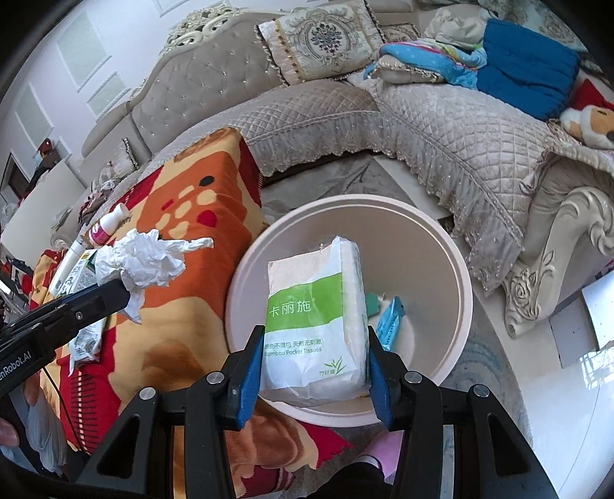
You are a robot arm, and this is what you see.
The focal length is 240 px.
Depth reading at the point at column 334, row 218? [centimeters] Digits only.
31.2

Depth reading at the point at column 344, row 195? [centimeters] Digits only.
29.3

Depth reading at the point at column 340, row 233? [centimeters] Digits only.
33.2

Depth reading at the point at column 298, row 131? [centimeters] Digits only.
92.1

Depth reading at the point at column 294, row 400? [centimeters] Digits only.
9.2

Depth reading at the point at column 140, row 378? [centimeters] Digits only.
15.8

